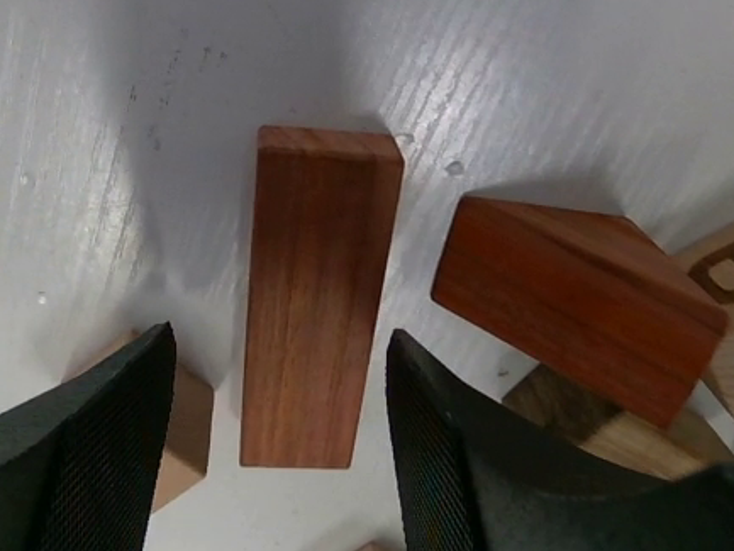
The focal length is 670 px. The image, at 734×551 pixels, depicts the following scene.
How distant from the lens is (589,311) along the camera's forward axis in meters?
0.144

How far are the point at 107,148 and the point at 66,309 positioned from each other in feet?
0.148

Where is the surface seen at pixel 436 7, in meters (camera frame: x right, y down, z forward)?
(0.013, -0.053, 0.131)

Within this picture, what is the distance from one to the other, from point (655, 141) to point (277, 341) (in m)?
0.095

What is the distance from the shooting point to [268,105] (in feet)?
0.448

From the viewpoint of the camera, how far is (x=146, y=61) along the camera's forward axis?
12.8cm

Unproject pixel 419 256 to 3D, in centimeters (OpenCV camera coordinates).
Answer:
(1.2, -0.5, 16.2)

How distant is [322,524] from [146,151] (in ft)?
0.436

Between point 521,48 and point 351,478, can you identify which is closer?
point 521,48

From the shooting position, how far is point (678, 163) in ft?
0.514

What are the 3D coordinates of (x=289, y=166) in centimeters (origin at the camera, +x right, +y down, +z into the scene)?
(-1.5, -2.1, 12.7)

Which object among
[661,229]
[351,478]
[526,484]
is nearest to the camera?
[526,484]

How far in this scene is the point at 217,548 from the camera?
0.213 m

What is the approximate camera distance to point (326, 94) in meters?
0.137

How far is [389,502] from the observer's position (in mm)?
209

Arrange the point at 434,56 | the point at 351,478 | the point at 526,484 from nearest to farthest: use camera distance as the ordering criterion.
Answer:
1. the point at 526,484
2. the point at 434,56
3. the point at 351,478

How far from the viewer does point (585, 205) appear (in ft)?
0.524

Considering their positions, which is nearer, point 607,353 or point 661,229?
point 607,353

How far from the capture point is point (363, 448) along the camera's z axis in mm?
195

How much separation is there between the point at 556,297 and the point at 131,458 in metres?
0.092

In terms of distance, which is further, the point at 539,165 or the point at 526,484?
the point at 539,165

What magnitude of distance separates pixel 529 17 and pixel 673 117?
0.042 meters

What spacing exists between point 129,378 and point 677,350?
0.344 feet
